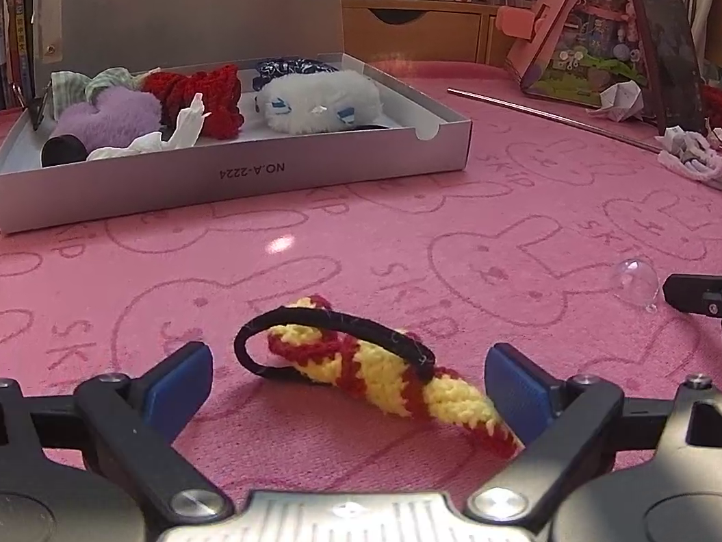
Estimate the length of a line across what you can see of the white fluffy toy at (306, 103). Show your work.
Actual size ≈ 9.0 cm
Endpoints: (259, 107), (380, 98)
Apparent size = √((380 - 259)² + (107 - 98)²) = 121 px
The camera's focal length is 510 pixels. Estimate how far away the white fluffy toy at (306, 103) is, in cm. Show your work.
Distance = focal length × actual size / apparent size = 510 × 9.0 / 121 = 37.9 cm
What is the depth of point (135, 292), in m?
0.21
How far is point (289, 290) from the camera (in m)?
0.21
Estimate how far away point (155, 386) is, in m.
0.10
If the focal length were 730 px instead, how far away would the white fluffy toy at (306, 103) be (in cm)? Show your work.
Distance = focal length × actual size / apparent size = 730 × 9.0 / 121 = 54.3 cm
